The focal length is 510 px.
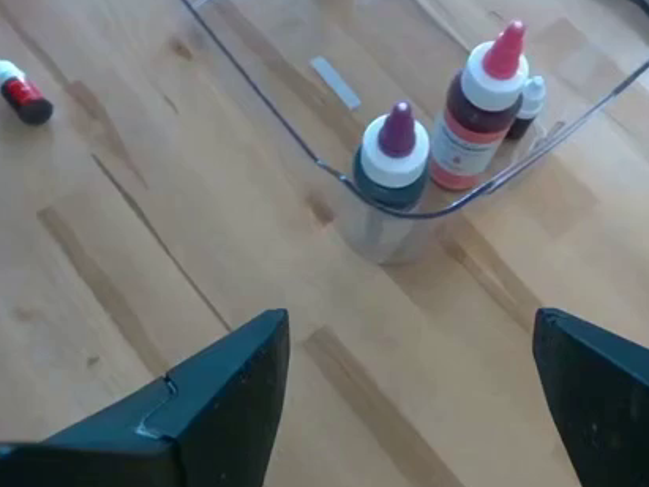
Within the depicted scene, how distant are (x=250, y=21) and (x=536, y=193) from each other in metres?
0.218

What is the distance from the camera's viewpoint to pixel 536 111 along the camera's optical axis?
28.8 cm

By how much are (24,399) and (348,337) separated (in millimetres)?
168

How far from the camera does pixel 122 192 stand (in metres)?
0.313

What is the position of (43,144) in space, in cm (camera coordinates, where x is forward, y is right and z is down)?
(32.4, -16.6, -5.9)

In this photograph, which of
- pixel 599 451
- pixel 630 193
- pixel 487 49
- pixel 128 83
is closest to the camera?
pixel 599 451

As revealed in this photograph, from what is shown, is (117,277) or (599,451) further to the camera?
(117,277)

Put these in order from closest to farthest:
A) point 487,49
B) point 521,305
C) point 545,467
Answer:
point 487,49 → point 545,467 → point 521,305

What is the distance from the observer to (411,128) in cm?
19.6

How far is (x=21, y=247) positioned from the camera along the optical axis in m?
0.303

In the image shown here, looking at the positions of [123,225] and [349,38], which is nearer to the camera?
[123,225]

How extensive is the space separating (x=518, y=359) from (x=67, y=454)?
0.268 metres

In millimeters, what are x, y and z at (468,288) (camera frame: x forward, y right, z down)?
(288, 82, 26)

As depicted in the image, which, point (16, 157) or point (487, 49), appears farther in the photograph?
point (16, 157)

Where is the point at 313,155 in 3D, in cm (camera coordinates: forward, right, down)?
(31.7, -0.6, -5.3)

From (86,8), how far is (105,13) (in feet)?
0.043

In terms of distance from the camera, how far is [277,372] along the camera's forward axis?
97 millimetres

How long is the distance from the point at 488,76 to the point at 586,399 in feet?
0.423

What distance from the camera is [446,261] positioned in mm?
294

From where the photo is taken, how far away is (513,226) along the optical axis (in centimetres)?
29.9

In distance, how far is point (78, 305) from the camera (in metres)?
0.292

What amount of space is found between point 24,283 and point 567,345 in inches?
11.56

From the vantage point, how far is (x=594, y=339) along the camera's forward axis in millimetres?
83
